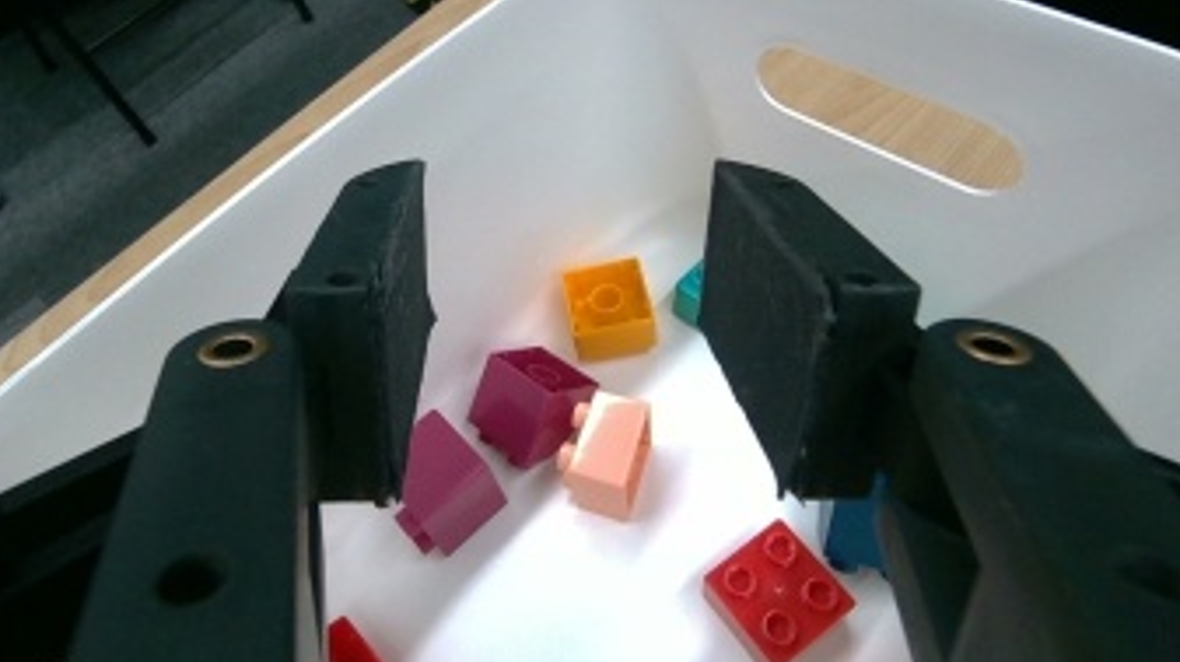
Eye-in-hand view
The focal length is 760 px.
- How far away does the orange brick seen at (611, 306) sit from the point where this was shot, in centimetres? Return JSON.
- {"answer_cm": 30.1}
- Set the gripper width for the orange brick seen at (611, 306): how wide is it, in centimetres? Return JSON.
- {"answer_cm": 3.4}
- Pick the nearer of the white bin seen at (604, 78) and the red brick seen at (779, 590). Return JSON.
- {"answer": "red brick"}
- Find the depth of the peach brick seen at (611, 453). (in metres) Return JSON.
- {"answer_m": 0.248}
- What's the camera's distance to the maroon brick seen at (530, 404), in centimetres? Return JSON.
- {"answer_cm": 26.7}
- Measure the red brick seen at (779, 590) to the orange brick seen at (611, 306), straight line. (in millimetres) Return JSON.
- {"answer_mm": 117}
